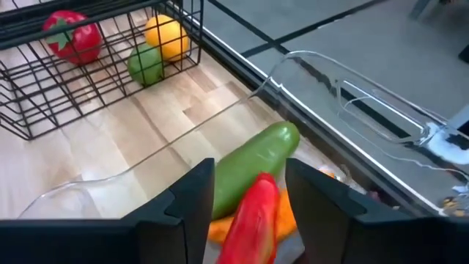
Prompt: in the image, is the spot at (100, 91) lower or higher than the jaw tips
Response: higher

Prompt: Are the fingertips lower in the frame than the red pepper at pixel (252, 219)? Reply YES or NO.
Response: NO

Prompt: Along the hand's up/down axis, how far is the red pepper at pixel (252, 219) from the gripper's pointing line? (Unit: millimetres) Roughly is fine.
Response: 68 mm down

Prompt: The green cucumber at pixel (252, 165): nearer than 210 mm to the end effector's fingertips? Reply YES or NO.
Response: YES

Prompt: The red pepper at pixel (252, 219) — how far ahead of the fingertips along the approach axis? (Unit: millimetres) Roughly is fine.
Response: 45 mm

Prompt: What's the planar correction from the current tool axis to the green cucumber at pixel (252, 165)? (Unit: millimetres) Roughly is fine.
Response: 6 mm right; 48 mm down

